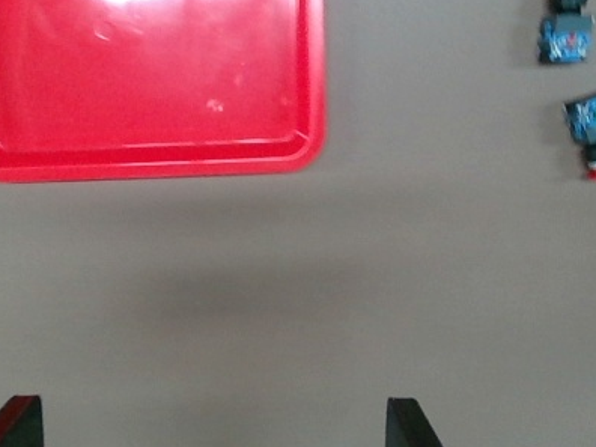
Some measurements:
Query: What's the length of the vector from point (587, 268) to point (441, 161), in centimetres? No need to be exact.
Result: about 19 centimetres
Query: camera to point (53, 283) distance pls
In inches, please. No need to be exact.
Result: about 22 inches
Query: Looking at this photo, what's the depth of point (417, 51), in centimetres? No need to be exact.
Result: about 54 centimetres
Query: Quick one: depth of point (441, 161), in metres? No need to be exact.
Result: about 0.57 metres
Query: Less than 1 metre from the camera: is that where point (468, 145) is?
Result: yes
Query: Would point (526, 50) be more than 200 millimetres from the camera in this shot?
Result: yes
